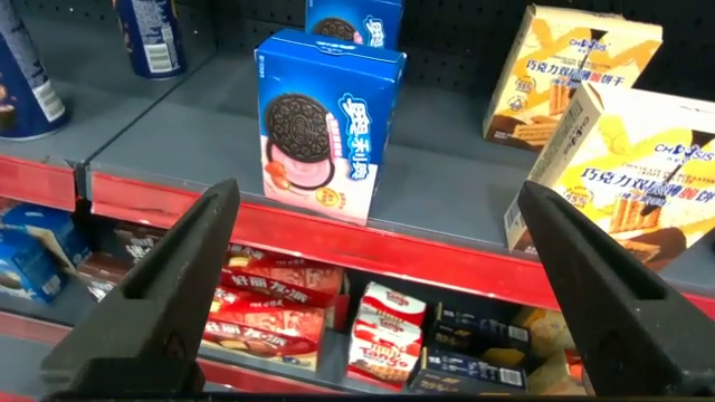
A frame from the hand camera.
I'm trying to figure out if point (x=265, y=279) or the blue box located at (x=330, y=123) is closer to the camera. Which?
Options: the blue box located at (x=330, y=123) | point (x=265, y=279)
the blue box located at (x=330, y=123)
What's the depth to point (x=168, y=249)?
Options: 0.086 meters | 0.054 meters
0.086 meters
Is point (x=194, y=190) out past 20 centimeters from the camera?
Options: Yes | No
Yes
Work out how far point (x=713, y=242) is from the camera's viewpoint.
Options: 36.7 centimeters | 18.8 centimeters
36.7 centimeters
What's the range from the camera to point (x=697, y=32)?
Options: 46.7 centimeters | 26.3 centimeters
46.7 centimeters
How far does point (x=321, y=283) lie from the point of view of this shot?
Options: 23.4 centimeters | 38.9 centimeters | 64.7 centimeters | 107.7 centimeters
64.7 centimeters
